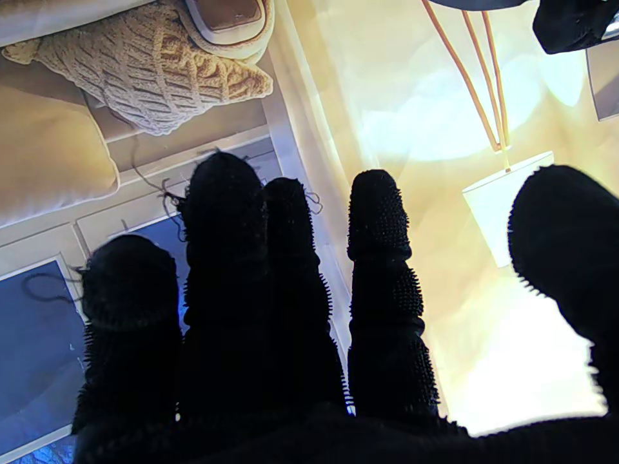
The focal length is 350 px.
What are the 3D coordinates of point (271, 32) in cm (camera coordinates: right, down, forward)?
(-5.6, -29.1, 51.1)

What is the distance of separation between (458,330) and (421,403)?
1.936ft

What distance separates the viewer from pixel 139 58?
464 mm

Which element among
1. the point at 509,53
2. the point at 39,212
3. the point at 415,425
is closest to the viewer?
the point at 415,425

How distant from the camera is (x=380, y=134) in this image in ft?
1.88

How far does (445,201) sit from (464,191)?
45 millimetres

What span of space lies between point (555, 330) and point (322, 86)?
25.61 inches

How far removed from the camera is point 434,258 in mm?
610

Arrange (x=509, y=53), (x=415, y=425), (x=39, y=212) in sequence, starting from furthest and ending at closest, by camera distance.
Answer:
(x=509, y=53) > (x=39, y=212) > (x=415, y=425)

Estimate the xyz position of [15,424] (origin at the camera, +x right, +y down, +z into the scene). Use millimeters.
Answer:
(-372, 243, 430)

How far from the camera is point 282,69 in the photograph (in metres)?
0.52

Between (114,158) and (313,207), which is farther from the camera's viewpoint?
(313,207)

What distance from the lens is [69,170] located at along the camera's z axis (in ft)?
1.44

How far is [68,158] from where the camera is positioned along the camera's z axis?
1.442 feet

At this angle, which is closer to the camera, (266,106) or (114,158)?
(114,158)

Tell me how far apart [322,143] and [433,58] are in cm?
25.7

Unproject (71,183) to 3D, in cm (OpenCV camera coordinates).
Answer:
(-30.3, -6.1, 44.1)

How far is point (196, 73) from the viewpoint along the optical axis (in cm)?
48.4

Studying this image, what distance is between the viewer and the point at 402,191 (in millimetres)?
588

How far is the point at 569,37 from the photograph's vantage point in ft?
0.53

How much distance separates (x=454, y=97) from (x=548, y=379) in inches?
22.61

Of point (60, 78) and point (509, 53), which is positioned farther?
point (509, 53)

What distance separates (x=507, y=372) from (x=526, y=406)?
89 millimetres
